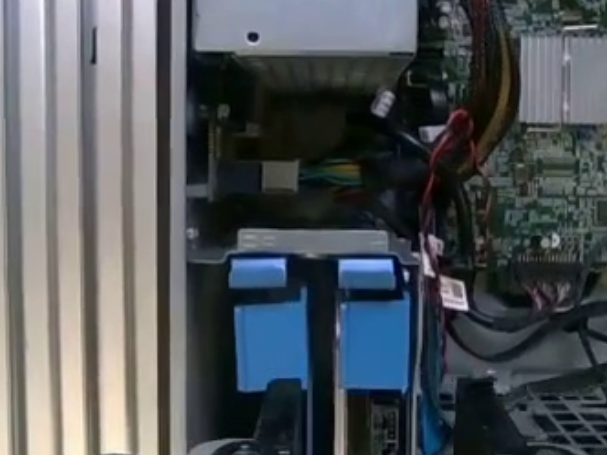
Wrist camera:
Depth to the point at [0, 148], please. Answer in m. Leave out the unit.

0.360

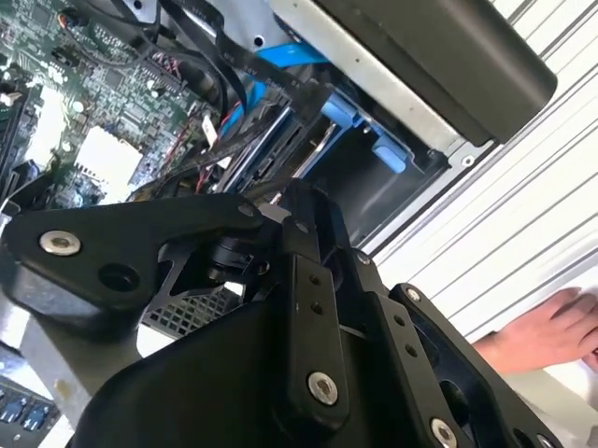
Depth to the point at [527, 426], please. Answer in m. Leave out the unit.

0.082

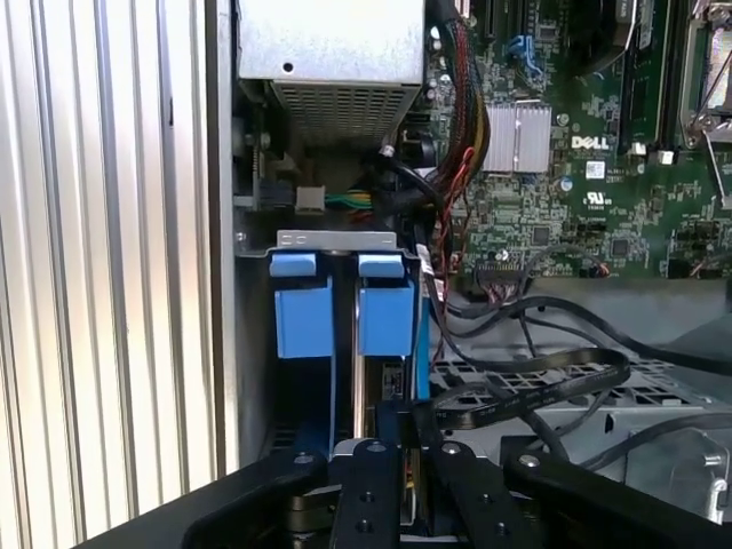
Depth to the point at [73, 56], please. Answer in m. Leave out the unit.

0.290

